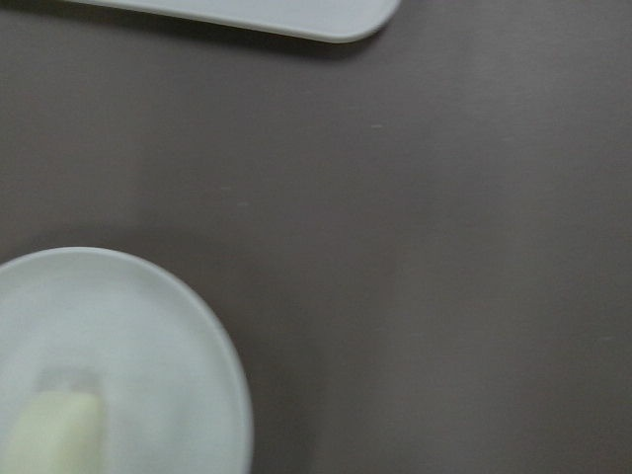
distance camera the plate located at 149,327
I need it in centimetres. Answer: About 26.3 centimetres from the camera.
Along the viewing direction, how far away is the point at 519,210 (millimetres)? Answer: That's 255 millimetres.
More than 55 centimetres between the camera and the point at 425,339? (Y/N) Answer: N
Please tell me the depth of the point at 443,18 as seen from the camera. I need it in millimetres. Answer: I'd estimate 266 millimetres.
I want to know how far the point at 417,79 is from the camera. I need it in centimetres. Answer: Maybe 26.5 centimetres.
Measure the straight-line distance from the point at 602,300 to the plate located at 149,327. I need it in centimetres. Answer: About 25.3 centimetres apart.
